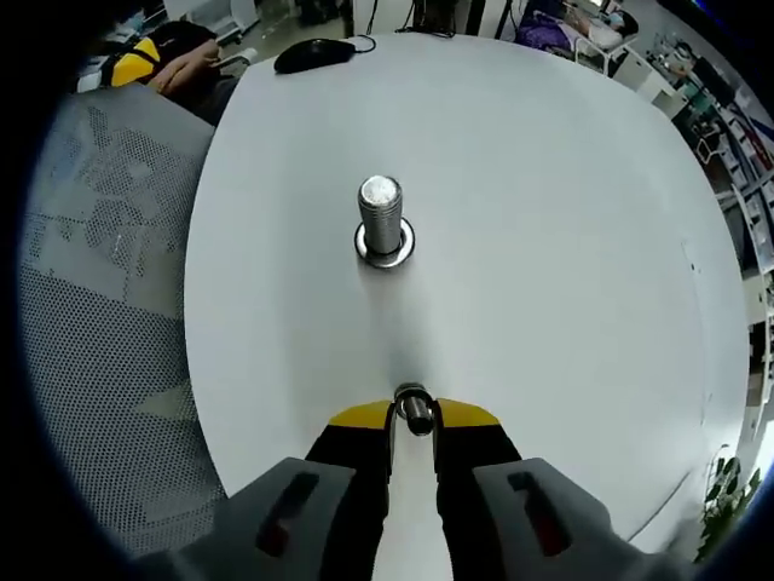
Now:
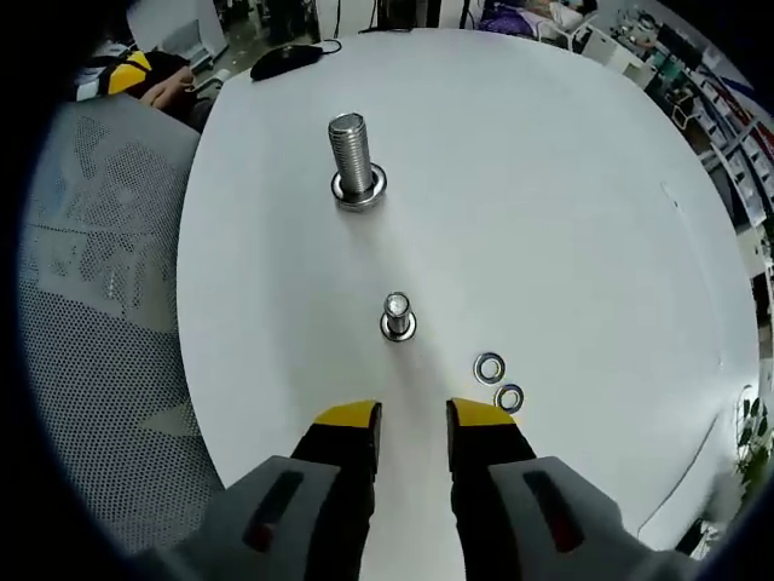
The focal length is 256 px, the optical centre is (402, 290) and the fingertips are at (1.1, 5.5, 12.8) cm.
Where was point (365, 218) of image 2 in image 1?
[389, 277]
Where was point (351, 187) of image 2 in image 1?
[376, 247]
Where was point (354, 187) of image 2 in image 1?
[380, 248]
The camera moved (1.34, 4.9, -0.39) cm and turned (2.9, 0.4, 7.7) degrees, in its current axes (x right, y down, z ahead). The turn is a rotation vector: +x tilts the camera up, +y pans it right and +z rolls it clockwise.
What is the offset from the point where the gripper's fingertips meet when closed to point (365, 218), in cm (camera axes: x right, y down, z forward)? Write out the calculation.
In image 1: (389, 277)
Lens distortion: small
Corrected for the turn = (389, 277) rotated by (-2.9, -0.4, -7.7) degrees = (386, 292)
Disparity in y = 292 - 218 = 74 px
Pixels from centre = 292 - 290 = 2 px
Depth = (focal length * move down - pixels from centre * move ahead) / disparity = (256 * 4.9 - 2 * (-0.39)) / 74 = (1254.4 - (-0.78)) / 74 = 1255.18 / 74 = 17.0 cm
Right of the camera: about -2.5 cm
Down from the camera: about -4.9 cm
Offset = (right, down, depth) - fingertips = (-2.5, -4.9, 17.0) - (1.1, 5.5, 12.8) = (-3.6, -10.4, 4.2) cm
Would closing now pinch that exact spot? no
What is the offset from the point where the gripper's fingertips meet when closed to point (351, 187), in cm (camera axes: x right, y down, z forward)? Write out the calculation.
In image 1: (376, 247)
Lens distortion: too large to triangulate
Depth by eye: about 14.6 cm
Right of the camera: about -3.1 cm
Down from the camera: about -6.3 cm
Offset = (right, down, depth) - fingertips = (-3.1, -6.3, 14.6) - (1.1, 5.5, 12.8) = (-4.2, -11.8, 1.8) cm
Would closing now pinch that exact spot? no
